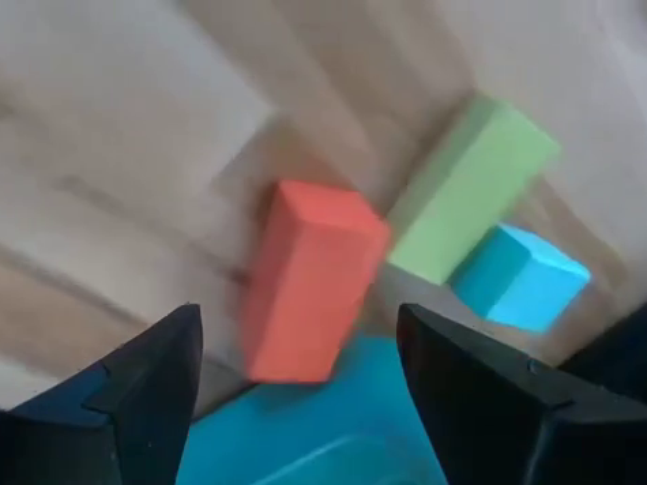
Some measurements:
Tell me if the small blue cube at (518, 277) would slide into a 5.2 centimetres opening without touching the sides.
Yes
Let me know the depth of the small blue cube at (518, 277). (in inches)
Approximately 6.0 inches
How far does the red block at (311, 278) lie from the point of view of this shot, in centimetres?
Approximately 13.3 centimetres
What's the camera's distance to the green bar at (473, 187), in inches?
Approximately 5.8 inches
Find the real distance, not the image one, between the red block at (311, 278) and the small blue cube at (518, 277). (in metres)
Approximately 0.076 metres
